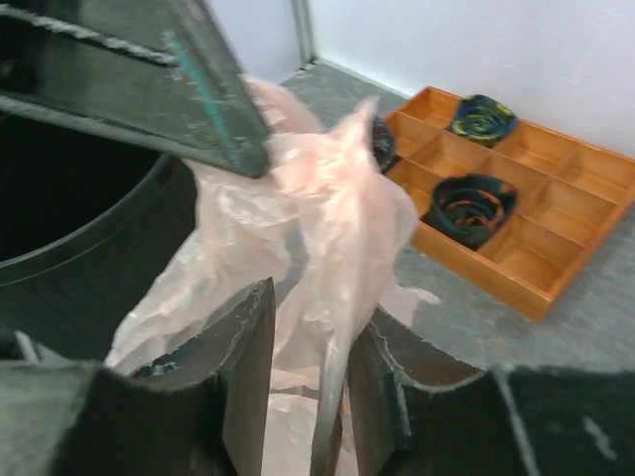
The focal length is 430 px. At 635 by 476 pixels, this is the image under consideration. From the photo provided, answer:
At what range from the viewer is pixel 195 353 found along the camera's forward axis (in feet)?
0.269

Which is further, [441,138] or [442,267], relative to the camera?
[441,138]

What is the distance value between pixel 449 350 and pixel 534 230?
181mm

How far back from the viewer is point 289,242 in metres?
0.130

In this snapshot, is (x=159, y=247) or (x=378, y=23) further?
(x=378, y=23)

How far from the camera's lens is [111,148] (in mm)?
448

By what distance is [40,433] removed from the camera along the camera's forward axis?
3.0 centimetres

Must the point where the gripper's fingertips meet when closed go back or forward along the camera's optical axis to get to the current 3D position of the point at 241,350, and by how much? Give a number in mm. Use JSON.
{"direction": "back", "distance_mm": 66}

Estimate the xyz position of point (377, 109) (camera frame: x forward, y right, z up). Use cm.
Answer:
(77.6, 10.8, 23.2)

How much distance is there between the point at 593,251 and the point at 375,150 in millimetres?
300

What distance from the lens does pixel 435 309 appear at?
50.0cm

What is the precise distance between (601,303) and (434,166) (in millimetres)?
287

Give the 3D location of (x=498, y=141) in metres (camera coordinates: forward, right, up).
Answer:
(0.604, 0.255, 0.136)

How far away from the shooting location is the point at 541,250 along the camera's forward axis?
51.9 centimetres

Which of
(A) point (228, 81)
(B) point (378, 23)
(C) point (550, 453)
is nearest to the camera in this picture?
(C) point (550, 453)

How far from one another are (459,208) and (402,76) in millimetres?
369

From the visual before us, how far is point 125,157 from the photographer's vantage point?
456 mm

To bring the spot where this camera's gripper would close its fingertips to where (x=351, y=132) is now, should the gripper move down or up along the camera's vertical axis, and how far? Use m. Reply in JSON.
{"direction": "up", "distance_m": 0.046}

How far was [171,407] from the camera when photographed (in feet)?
0.144

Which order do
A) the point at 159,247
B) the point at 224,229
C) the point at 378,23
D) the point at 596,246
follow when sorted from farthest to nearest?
the point at 378,23
the point at 596,246
the point at 159,247
the point at 224,229

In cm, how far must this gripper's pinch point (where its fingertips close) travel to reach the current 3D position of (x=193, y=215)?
22.7

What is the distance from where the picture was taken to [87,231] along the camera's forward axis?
0.267 m

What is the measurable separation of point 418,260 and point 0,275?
434 mm

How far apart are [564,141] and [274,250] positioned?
604 millimetres

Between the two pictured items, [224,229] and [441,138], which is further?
[441,138]

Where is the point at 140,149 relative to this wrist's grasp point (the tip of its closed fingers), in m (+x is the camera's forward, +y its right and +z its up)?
(0.302, -0.184, 0.111)

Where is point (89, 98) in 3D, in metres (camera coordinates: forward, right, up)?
(0.118, -0.063, 0.039)
